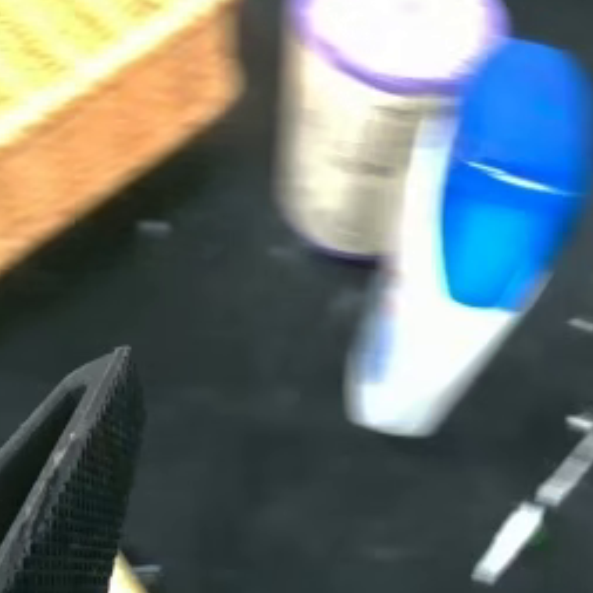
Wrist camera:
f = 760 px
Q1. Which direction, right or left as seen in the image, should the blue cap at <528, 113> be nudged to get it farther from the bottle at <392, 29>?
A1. Right

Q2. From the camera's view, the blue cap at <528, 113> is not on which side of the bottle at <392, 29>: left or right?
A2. Left

